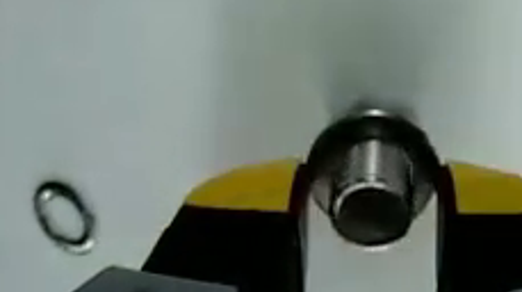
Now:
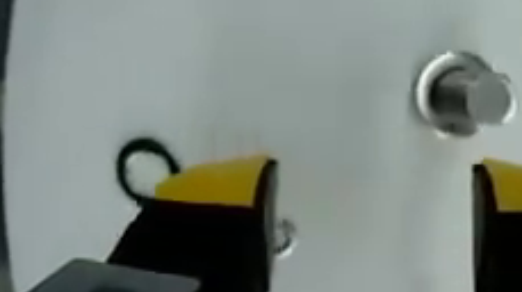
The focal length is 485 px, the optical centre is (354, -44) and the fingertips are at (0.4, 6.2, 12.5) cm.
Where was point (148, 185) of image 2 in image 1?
[69, 228]
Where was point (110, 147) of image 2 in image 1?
[29, 188]
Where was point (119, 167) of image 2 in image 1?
[37, 209]
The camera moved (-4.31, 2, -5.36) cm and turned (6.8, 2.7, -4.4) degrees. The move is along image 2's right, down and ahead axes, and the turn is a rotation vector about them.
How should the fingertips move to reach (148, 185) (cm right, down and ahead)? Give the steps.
Same point in image 1: (69, 228)
Lens distortion: too large to triangulate
Estimated depth ≈ 19.2 cm
Right of the camera ≈ -9.5 cm
Down from the camera ≈ 10.6 cm
From the fingertips = (right, down, depth) - fingertips = (-9.5, 10.6, 19.2) - (0.4, 6.2, 12.5) = (-9.9, 4.4, 6.7) cm
Would closing now pinch that exact spot? no
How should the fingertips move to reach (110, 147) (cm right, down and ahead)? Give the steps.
Same point in image 1: (29, 188)
Lens distortion: too large to triangulate
Estimated depth ≈ 19.5 cm
Right of the camera ≈ -11.5 cm
Down from the camera ≈ 9.0 cm
From the fingertips = (right, down, depth) - fingertips = (-11.5, 9.0, 19.5) - (0.4, 6.2, 12.5) = (-11.9, 2.8, 7.0) cm
Would closing now pinch that exact spot? no
